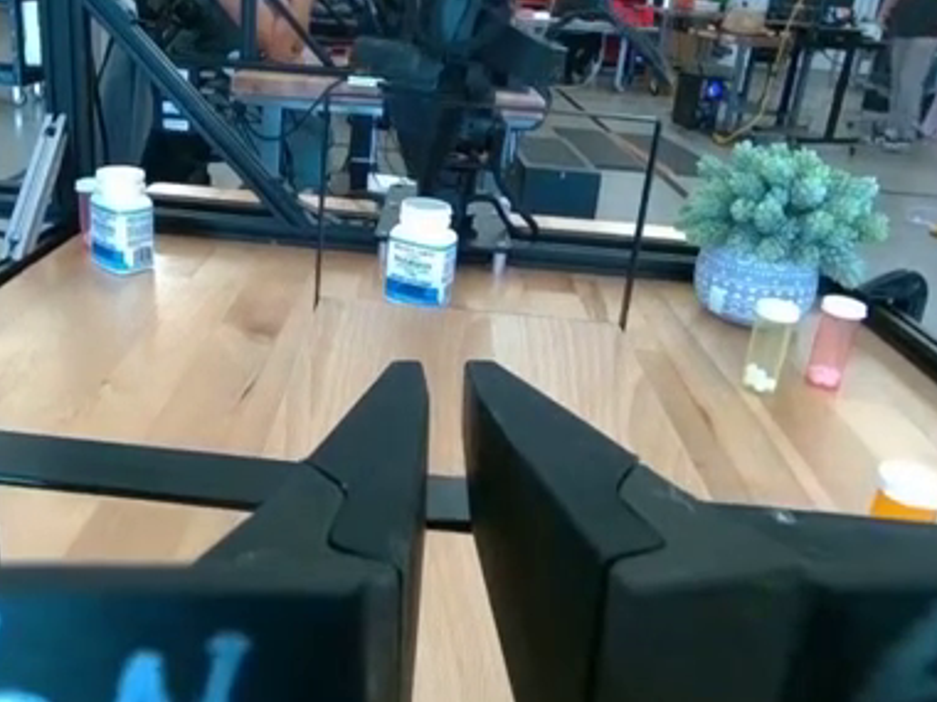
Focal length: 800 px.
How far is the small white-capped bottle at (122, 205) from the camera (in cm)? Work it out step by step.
Physical span ≈ 9.2 cm
Opposite edges: (122, 166), (122, 274)
Span in pixels = 274 − 166 = 108 px
Distance = focal length × physical span / span in pixels = 800 × 9.2 / 108 = 68.1 cm
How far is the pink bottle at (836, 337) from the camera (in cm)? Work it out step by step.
Physical span ≈ 6.6 cm
Opposite edges: (825, 388), (846, 299)
Span in pixels = √((846 − 825)² + (388 − 299)²) = 91 px
Distance = focal length × physical span / span in pixels = 800 × 6.6 / 91 = 58.0 cm
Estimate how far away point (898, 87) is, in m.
4.160
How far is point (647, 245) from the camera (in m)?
0.796
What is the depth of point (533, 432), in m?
0.084
